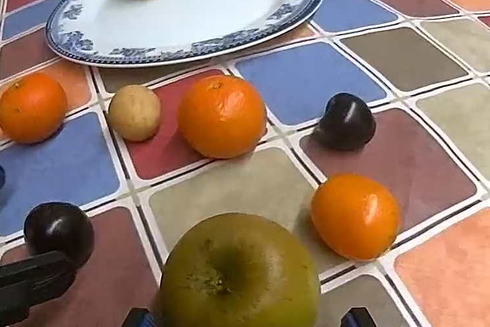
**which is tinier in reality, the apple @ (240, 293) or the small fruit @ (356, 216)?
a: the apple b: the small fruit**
b

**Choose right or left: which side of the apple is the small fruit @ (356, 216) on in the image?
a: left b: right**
b

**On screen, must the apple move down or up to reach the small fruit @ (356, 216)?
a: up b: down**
a

